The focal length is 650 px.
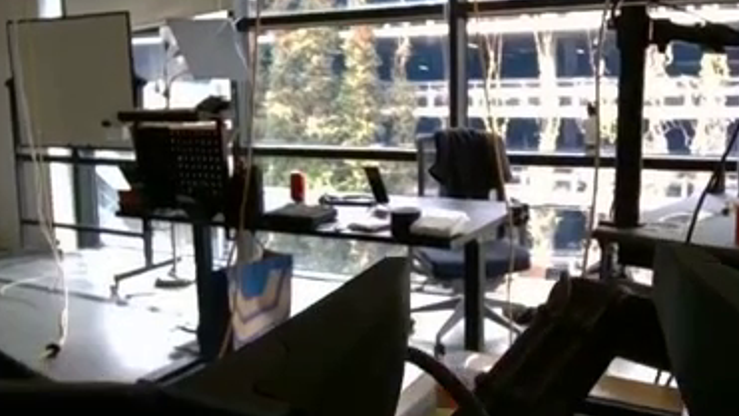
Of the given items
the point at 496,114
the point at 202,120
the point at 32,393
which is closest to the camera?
the point at 32,393

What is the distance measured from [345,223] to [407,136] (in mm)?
1332

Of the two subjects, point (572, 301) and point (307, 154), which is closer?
point (572, 301)

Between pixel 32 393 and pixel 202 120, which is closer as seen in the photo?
pixel 32 393

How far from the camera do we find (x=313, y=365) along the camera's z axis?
67 mm

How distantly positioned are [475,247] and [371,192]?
1.839 ft

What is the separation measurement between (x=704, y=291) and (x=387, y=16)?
12.100 ft

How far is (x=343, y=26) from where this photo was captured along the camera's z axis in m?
3.747

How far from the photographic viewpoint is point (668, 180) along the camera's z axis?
3075mm

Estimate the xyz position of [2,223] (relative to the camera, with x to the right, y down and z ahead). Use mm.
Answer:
(-2707, 106, 5205)

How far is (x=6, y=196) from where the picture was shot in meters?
5.167

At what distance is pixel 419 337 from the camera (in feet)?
11.019

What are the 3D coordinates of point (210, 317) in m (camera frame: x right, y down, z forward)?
(-0.736, 0.512, 3.204)

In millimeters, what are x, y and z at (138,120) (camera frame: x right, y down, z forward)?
(-922, -359, 2730)

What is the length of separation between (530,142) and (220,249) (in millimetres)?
1659

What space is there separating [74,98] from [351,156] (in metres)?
1.587

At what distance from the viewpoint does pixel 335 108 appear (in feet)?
12.594

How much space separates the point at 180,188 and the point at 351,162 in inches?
52.65

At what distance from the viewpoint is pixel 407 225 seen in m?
2.300

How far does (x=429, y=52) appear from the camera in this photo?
352.9cm

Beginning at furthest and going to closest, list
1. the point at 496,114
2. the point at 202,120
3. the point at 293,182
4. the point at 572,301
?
the point at 496,114 → the point at 293,182 → the point at 202,120 → the point at 572,301

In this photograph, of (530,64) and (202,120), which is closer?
(202,120)

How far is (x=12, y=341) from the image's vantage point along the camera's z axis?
363.4cm
